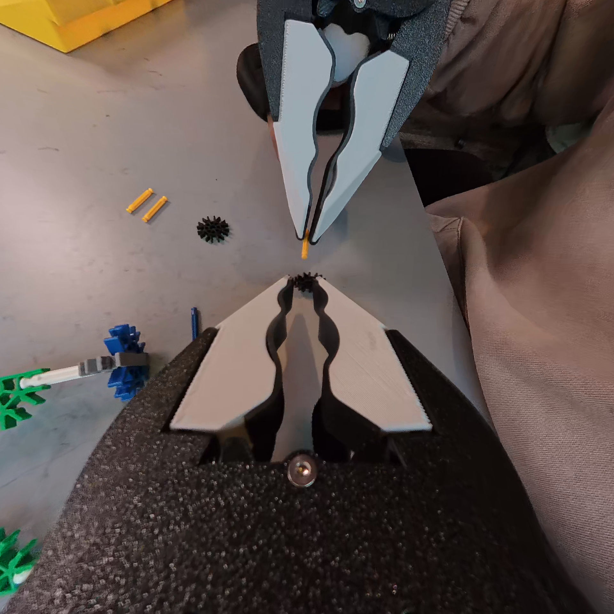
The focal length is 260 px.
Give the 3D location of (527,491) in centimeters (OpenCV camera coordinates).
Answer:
(12.7, 10.6, 14.8)

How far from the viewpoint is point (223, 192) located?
0.21m

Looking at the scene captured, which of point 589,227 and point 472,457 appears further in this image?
point 589,227

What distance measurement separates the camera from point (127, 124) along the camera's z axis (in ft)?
0.73

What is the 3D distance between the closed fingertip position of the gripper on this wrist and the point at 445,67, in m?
0.24

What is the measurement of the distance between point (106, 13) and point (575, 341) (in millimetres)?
470

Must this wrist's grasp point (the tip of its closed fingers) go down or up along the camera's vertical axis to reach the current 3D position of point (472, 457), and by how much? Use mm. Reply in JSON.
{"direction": "down", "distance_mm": 48}

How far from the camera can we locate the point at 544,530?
0.14 m

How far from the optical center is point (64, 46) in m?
0.24

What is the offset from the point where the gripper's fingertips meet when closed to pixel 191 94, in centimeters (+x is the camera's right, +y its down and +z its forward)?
(-11.4, -19.4, 10.0)

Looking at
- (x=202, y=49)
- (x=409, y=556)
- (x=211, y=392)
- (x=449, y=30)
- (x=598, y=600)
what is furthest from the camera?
(x=202, y=49)

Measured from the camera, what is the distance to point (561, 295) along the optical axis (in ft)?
0.51

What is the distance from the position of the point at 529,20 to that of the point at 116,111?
1.138 ft

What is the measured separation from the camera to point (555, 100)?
24.4 cm

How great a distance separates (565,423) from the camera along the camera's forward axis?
135 mm

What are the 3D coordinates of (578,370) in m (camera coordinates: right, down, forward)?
(0.139, 0.032, 0.132)

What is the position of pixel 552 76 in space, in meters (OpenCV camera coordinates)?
(0.219, -0.206, 0.230)

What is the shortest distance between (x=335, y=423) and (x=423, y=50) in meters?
0.18

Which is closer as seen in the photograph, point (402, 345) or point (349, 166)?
point (402, 345)

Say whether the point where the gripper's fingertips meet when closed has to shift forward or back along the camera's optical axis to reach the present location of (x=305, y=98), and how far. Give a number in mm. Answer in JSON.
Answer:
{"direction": "back", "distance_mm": 18}

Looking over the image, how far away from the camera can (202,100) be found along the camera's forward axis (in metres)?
0.25

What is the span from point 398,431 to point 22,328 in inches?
7.95

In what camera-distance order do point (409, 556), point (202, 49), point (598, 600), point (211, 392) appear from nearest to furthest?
1. point (409, 556)
2. point (211, 392)
3. point (598, 600)
4. point (202, 49)

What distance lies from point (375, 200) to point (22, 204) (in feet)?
0.88

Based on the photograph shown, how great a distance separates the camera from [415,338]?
0.626 feet

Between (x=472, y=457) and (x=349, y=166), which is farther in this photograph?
(x=349, y=166)

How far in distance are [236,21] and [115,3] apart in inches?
5.59
